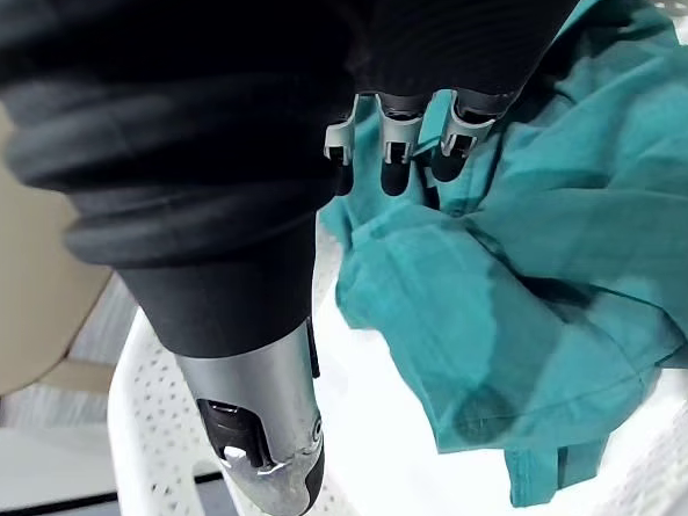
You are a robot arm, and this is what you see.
Operator: Tell me if pixel [259, 203] is beyond 0.08 meters from the camera.
Robot: no
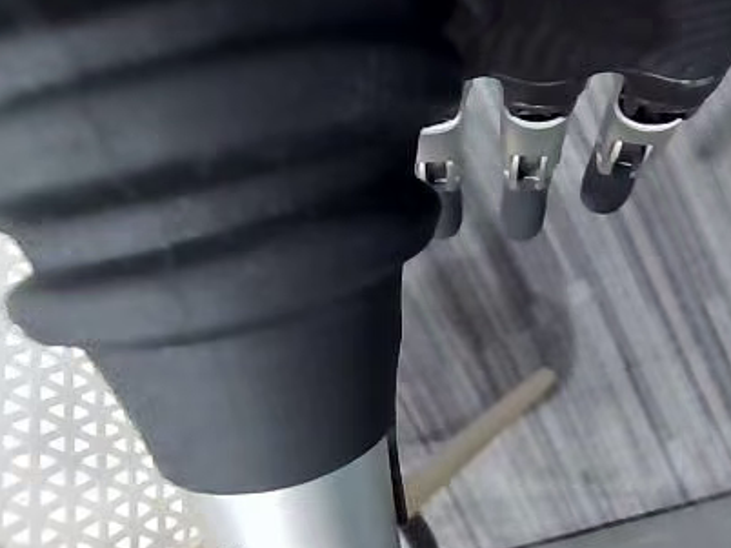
Operator: Tell me if pixel [420, 75] is beyond 0.1 meters from the camera.
Robot: no
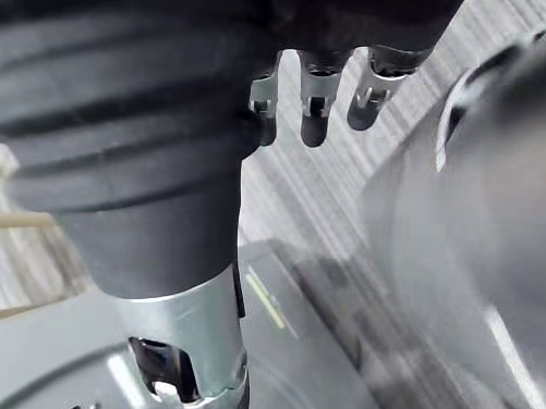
Operator: Tell me if pixel [169, 327] is beyond 0.1 meters from the camera.
Robot: no
